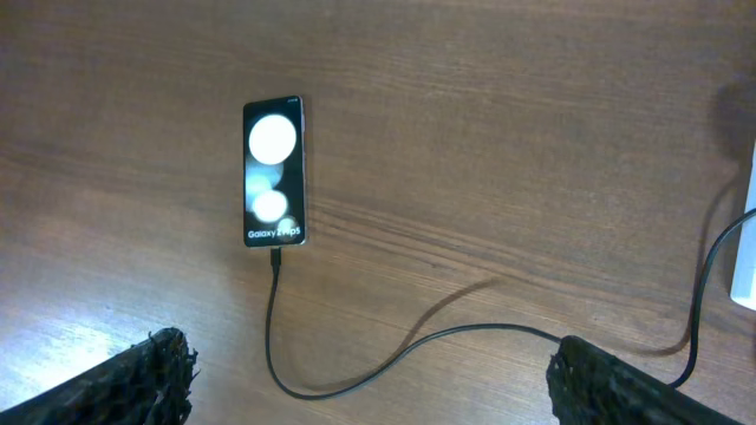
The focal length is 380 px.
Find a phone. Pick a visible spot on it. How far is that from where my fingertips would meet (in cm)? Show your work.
Where the fingertips would meet: pixel (373, 352), depth: about 9.5 cm
Phone: pixel (274, 117), depth: about 42.5 cm
Forward = object depth - fingertip depth = 42.5 - 9.5 = 33.0 cm
Right of the fingertips: about -11.1 cm
Down from the fingertips: about -13.9 cm
Straight-line distance = sqrt(forward^2 + right^2 + down^2) = sqrt(33.0^2 + (-11.1)^2 + (-13.9)^2) = 37.5 cm
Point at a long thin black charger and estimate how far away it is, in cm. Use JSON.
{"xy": [504, 326], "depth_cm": 35.1}
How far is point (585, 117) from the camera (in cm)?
36.7
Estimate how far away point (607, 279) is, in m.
0.341
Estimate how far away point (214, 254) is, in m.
0.422
